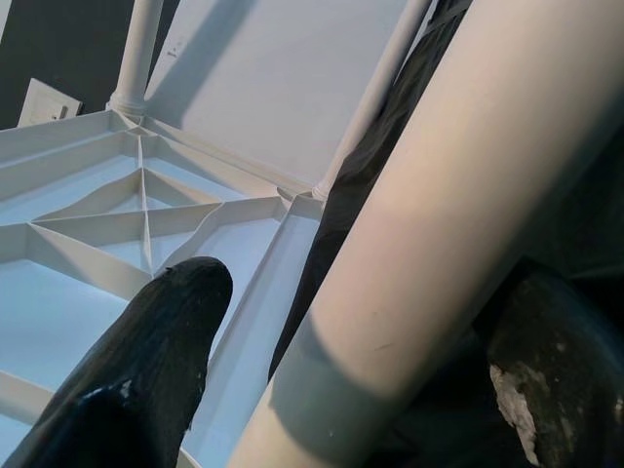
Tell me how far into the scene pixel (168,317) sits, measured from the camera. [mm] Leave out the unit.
68
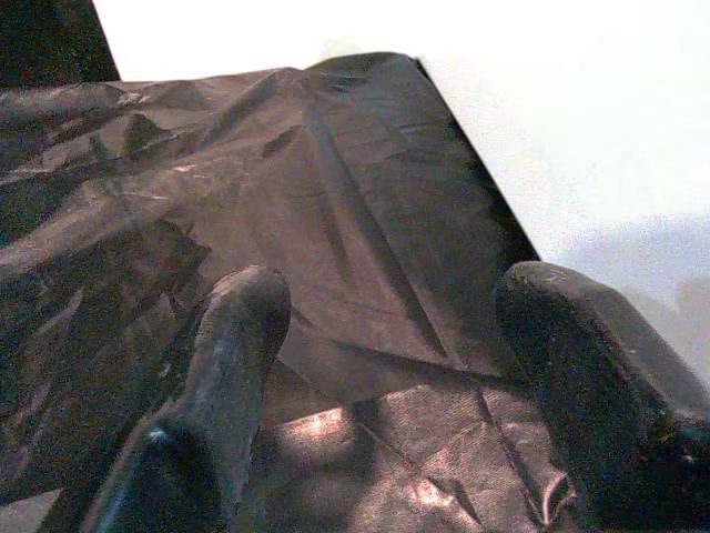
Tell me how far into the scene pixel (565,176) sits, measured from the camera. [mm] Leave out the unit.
265
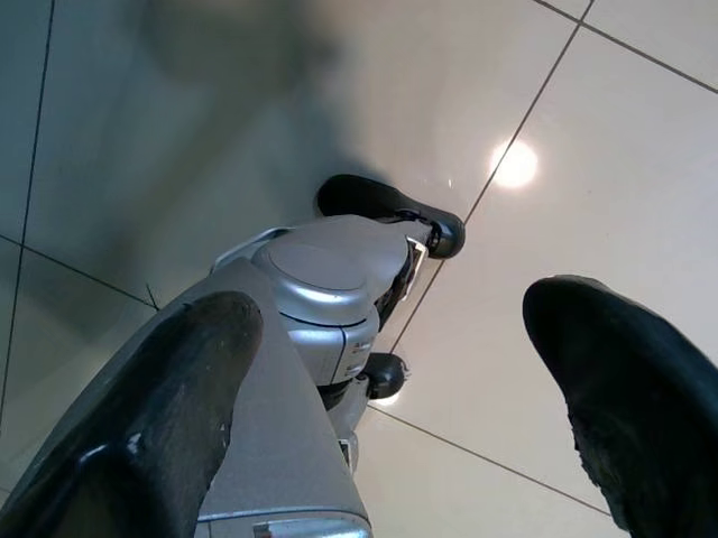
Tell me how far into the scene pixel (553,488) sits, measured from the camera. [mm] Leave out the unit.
689
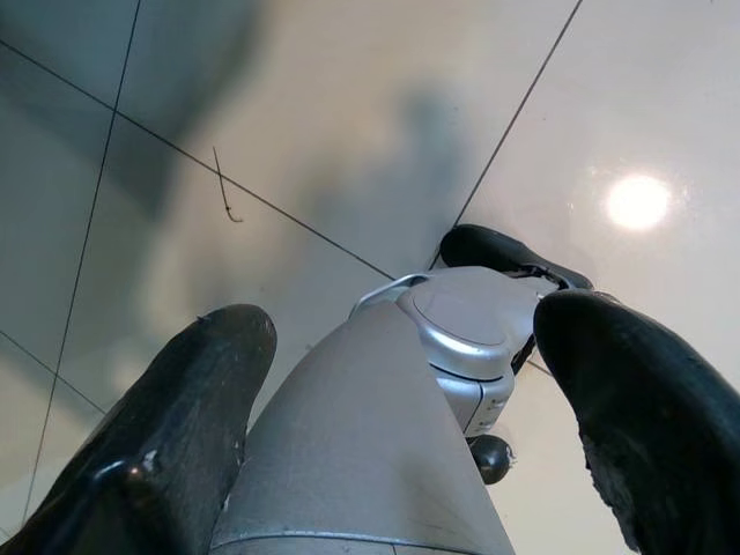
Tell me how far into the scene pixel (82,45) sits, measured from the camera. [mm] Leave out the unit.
807
